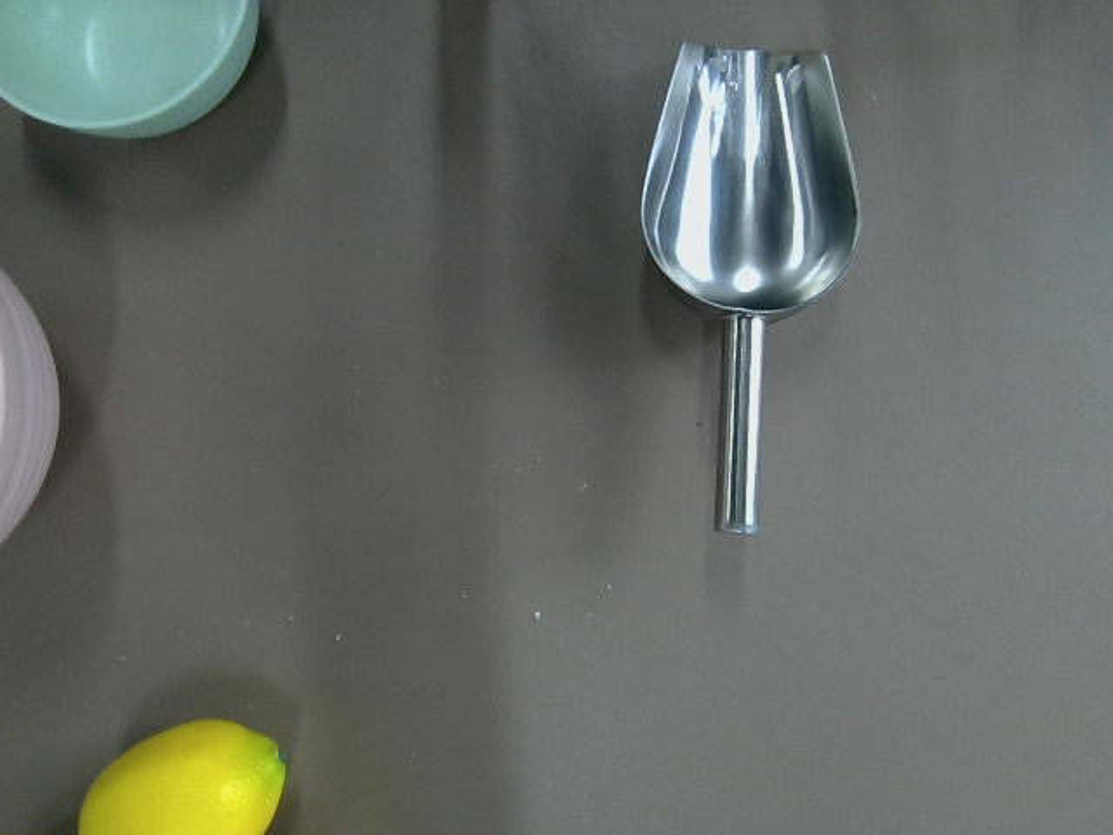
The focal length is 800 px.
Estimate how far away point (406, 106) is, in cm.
40.2
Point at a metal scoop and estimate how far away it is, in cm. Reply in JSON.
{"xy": [752, 190], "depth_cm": 37.0}
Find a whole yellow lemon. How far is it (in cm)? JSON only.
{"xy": [206, 774], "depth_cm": 33.9}
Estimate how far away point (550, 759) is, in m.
0.383
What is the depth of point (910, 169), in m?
0.393
